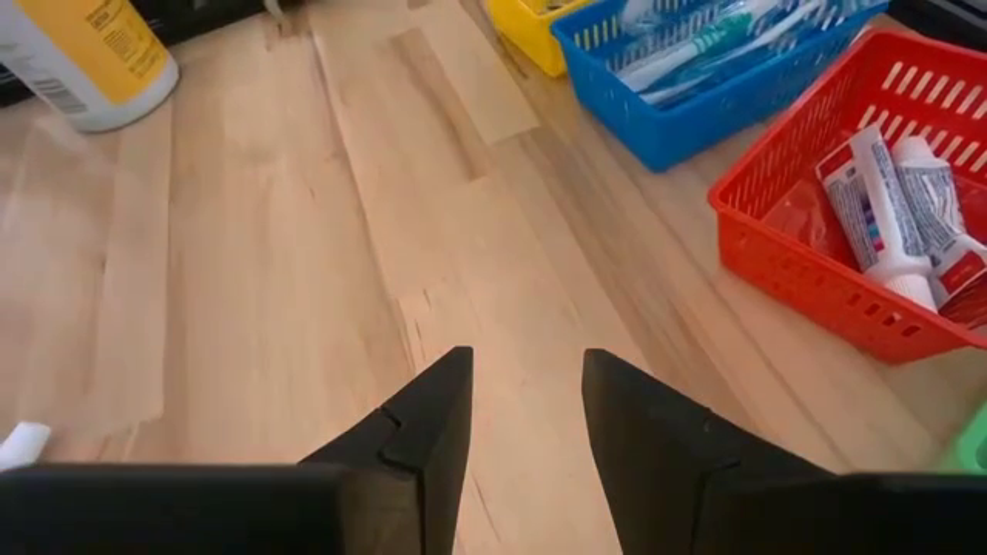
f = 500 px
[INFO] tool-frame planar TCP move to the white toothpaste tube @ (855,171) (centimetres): 17.9 right; 1.8 up
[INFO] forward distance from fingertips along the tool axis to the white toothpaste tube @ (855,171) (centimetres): 16.6
